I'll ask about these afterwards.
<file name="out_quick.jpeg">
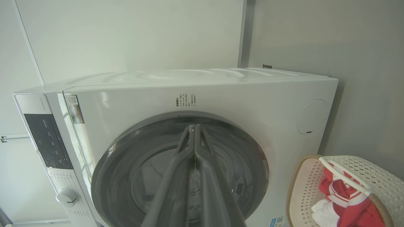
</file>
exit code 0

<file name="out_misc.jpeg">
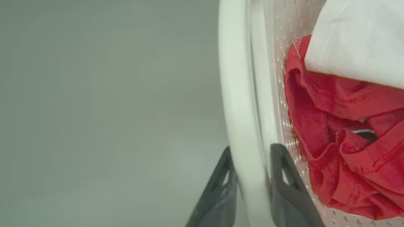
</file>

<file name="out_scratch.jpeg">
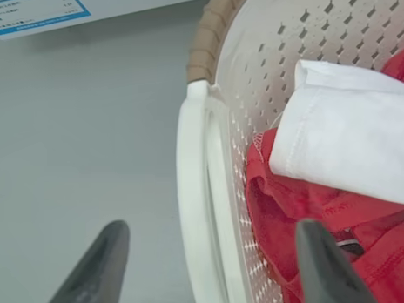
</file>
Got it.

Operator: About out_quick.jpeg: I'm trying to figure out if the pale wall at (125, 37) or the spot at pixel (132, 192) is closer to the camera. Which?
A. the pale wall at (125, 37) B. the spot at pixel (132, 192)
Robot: B
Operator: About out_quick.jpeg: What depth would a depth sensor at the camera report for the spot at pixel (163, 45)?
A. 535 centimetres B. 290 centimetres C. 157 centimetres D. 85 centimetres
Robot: D
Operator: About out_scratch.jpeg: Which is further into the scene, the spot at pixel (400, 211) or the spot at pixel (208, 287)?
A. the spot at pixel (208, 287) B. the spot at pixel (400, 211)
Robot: B
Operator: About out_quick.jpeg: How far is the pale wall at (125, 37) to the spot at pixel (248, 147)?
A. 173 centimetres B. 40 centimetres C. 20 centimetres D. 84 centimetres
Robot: D
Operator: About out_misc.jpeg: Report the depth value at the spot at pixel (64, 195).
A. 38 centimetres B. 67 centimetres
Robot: A
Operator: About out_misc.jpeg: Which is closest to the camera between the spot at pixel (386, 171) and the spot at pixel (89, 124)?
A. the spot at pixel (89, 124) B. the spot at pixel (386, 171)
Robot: B
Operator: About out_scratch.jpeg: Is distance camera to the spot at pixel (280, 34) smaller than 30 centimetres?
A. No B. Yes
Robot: B
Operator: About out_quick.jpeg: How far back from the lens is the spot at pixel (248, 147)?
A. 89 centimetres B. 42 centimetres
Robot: B
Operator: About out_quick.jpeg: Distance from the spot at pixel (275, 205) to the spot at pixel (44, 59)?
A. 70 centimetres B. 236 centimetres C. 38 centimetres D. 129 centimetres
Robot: D
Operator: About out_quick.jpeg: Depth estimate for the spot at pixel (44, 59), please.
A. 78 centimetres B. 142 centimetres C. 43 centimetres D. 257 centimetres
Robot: A
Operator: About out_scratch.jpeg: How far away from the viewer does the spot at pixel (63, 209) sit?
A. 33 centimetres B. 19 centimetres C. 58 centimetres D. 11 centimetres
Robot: A
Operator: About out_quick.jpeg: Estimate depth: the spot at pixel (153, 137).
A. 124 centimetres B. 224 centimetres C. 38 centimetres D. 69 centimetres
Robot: C
